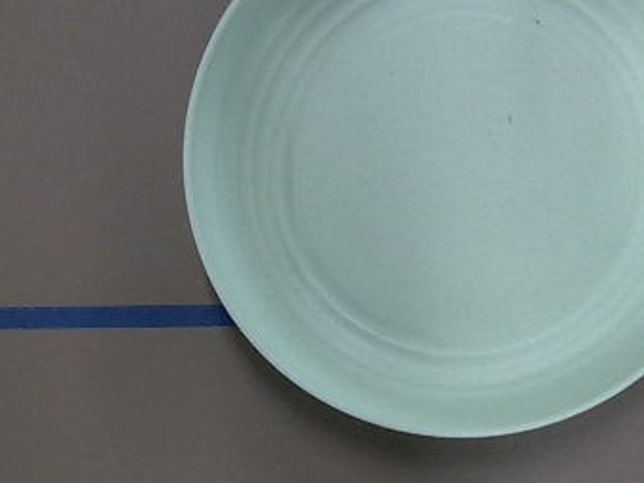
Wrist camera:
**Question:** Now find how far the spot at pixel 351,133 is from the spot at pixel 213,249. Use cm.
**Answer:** Just about 7.7 centimetres.

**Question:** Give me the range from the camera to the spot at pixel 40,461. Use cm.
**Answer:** Close to 40.4 centimetres.

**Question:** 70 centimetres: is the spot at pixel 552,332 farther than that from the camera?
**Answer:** no

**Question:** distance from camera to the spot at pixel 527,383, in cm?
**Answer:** Looks like 35.4 centimetres.

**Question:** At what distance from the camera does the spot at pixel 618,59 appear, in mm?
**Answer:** Somewhere near 363 millimetres.

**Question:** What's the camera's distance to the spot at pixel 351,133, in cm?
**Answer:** It's about 38.2 centimetres away.

